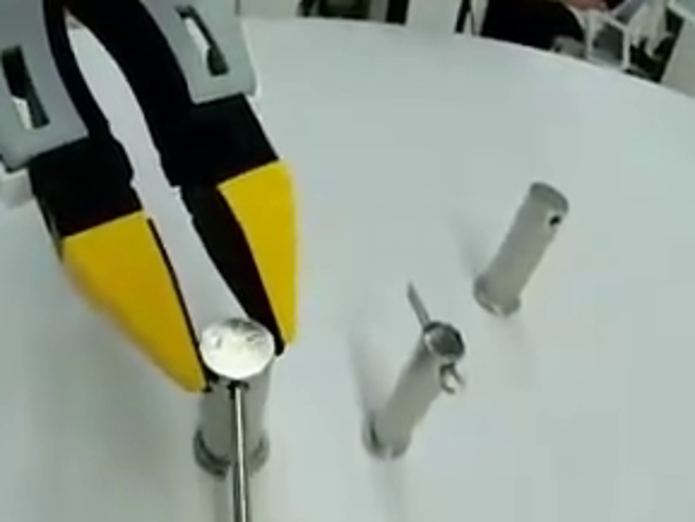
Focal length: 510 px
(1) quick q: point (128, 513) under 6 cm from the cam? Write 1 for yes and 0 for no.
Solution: 0
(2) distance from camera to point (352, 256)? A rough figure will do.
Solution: That's 25 cm.
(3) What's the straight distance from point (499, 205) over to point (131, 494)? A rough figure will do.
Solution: Looks like 26 cm.
